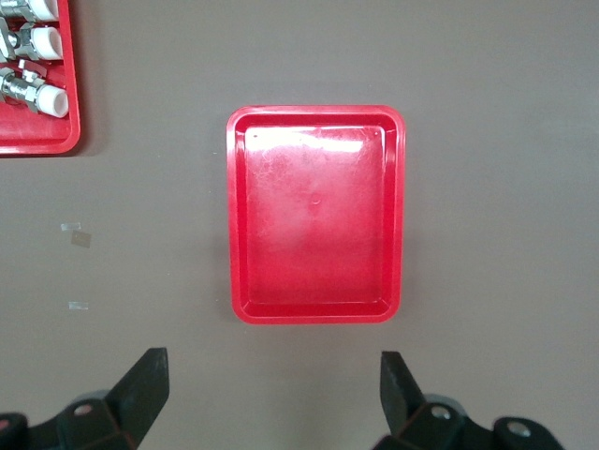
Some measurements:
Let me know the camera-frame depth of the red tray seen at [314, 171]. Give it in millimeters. Approximately 565 millimeters.
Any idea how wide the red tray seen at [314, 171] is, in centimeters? I'd put it at 26.1 centimeters.
